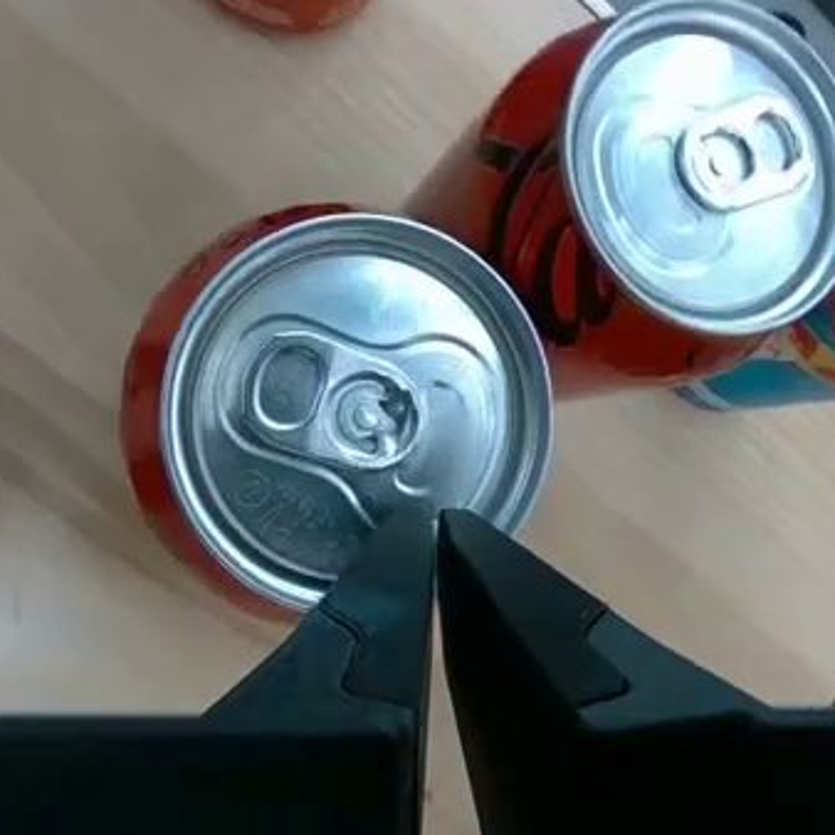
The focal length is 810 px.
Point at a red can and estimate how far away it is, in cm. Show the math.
Location: (650, 186)
Opposite edges: (542, 49), (773, 330)
Size in the image = √((773 − 542)² + (330 − 49)²) = 364 px
Actual size ≈ 5.9 cm
Distance = focal length × actual size / size in the image = 810 × 5.9 / 364 = 13.1 cm
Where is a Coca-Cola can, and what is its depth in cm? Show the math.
Location: (337, 403)
Opposite edges: (131, 473), (527, 319)
Size in the image = √((527 − 131)² + (473 − 319)²) = 425 px
Actual size ≈ 6.0 cm
Distance = focal length × actual size / size in the image = 810 × 6.0 / 425 = 11.4 cm
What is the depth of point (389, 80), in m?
0.242
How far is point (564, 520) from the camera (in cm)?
25.0
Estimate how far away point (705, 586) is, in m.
0.260
